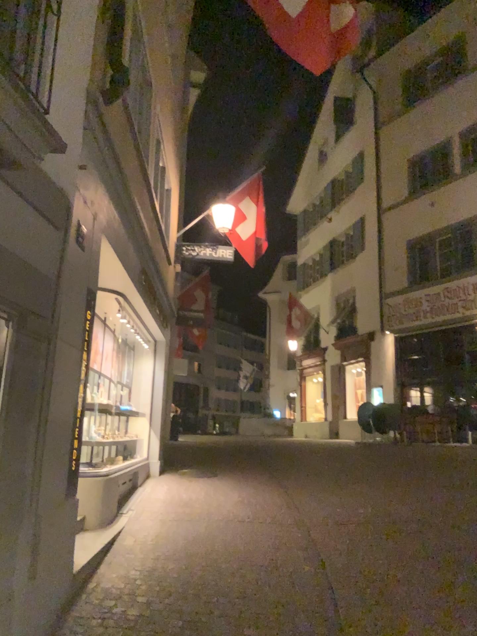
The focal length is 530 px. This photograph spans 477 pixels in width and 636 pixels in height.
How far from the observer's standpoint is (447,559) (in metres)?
4.47

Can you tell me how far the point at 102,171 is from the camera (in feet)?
13.7

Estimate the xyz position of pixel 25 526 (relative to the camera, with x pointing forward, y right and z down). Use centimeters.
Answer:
(277, -111, 112)

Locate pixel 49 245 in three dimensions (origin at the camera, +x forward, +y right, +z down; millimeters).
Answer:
(2998, -1061, -368)

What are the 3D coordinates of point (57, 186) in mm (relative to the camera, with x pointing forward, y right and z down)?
(3053, -1037, -718)

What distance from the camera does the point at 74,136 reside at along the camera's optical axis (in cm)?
330

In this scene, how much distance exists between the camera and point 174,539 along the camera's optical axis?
191 inches

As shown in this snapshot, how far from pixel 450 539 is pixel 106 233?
418 centimetres

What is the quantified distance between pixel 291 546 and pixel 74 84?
4.10 m

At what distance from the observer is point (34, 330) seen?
288 cm

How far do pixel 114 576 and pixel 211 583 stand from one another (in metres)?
0.73

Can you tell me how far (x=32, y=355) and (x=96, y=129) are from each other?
1.92 meters

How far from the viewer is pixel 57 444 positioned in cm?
324

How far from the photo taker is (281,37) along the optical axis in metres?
3.86

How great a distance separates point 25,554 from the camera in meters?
2.79

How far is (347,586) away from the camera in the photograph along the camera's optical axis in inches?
157
